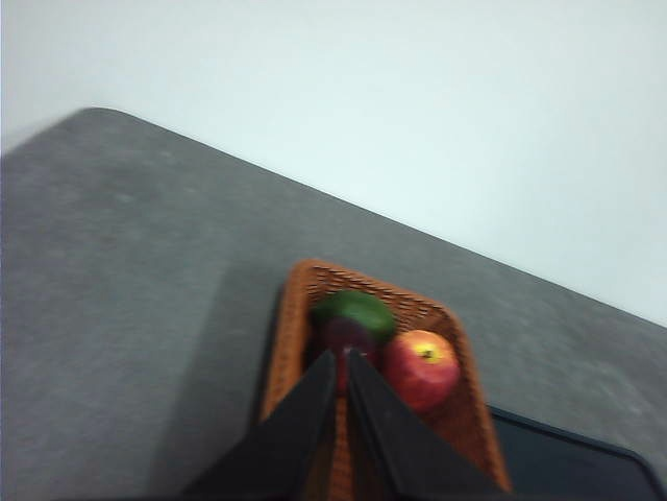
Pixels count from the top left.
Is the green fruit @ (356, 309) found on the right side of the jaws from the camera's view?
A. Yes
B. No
A
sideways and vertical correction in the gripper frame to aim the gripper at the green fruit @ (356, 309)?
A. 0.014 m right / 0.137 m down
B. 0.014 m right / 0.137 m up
A
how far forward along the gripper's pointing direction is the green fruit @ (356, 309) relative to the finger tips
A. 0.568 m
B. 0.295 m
B
